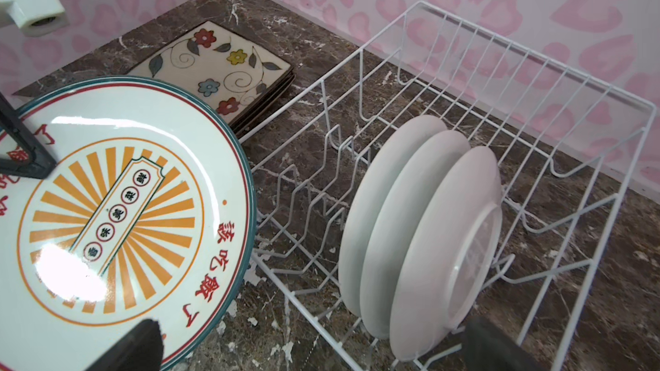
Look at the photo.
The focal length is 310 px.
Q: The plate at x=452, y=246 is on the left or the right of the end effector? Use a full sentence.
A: In this image, the plate at x=452, y=246 sits on the gripper's right.
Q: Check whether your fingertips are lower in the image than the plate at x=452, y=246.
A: Yes.
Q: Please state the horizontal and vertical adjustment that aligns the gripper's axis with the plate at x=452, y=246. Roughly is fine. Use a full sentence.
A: The sideways and vertical offset from the gripper's axis to the plate at x=452, y=246 is 11 centimetres right and 7 centimetres down.
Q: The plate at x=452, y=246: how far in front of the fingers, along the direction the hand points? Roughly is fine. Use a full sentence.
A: The gripper's remaining advance to be level with the plate at x=452, y=246 is 12 centimetres.
